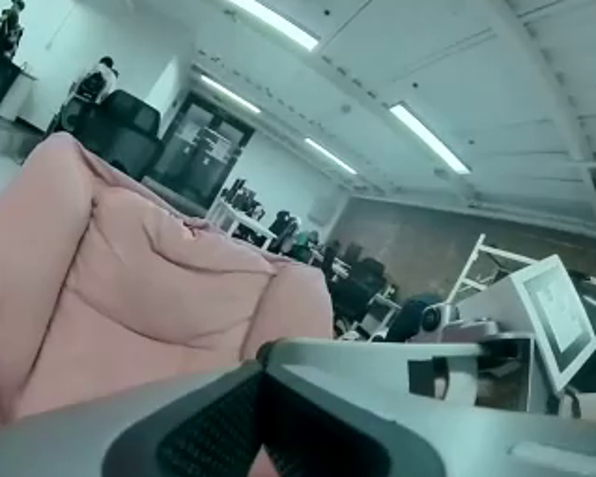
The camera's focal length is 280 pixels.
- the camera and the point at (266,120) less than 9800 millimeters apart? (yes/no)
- yes
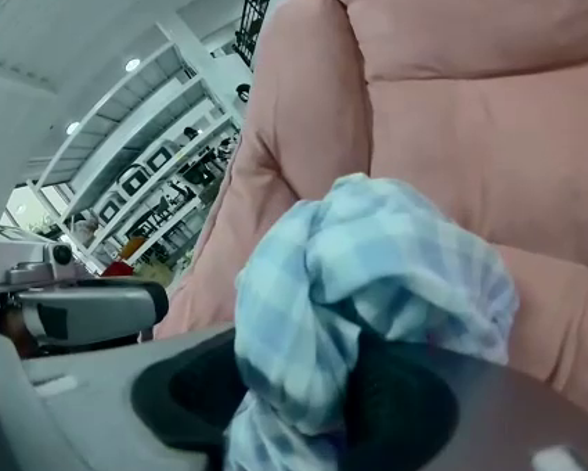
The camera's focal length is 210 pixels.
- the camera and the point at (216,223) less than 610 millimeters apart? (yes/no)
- yes
